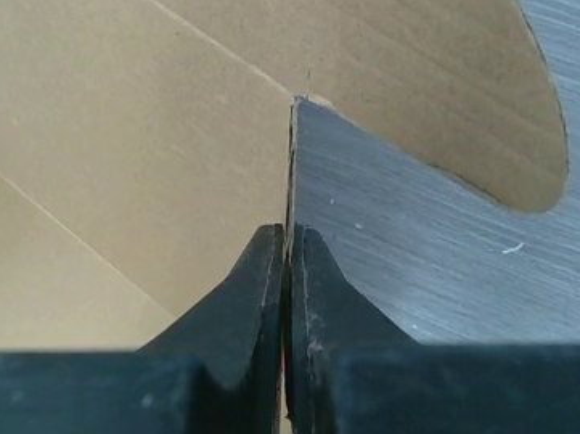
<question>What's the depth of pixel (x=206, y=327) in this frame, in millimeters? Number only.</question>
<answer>88</answer>
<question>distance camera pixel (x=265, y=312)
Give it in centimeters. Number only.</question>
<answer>9.4</answer>
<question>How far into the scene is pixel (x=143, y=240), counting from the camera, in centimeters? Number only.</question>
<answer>25.6</answer>
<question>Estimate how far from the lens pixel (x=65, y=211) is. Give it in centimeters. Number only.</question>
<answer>30.2</answer>
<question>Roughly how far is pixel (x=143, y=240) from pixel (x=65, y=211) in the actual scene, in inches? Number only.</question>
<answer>2.7</answer>
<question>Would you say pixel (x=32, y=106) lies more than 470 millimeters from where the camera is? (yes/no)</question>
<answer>No.</answer>
